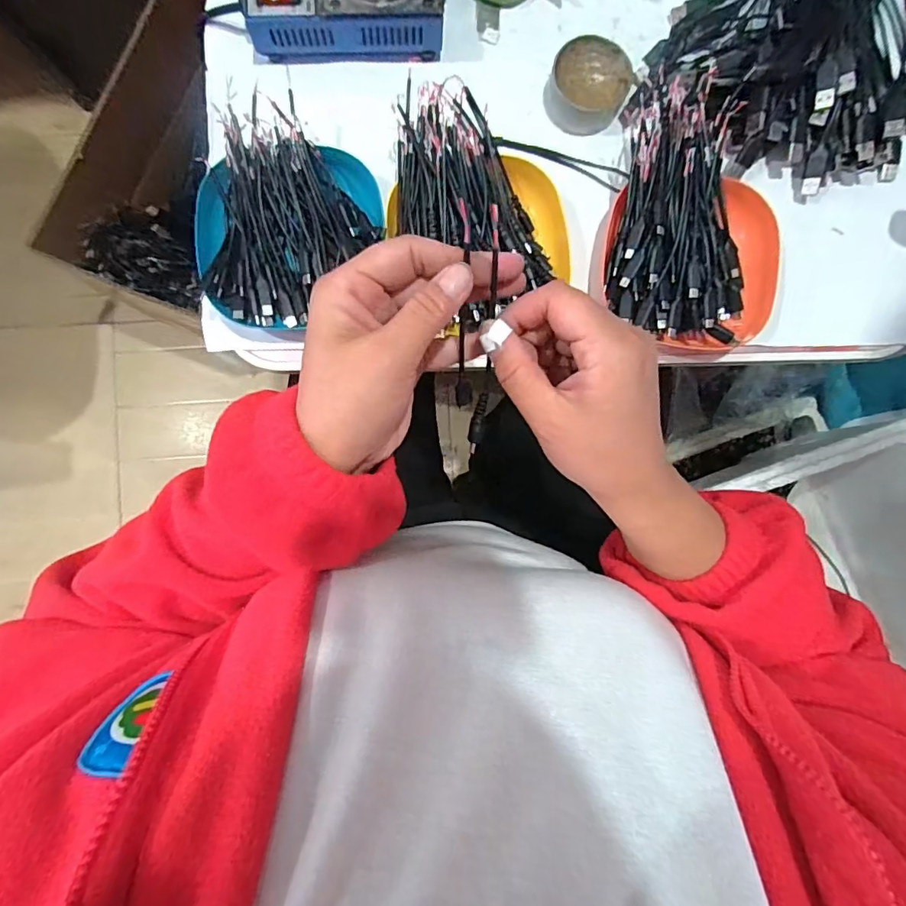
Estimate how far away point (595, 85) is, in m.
0.40
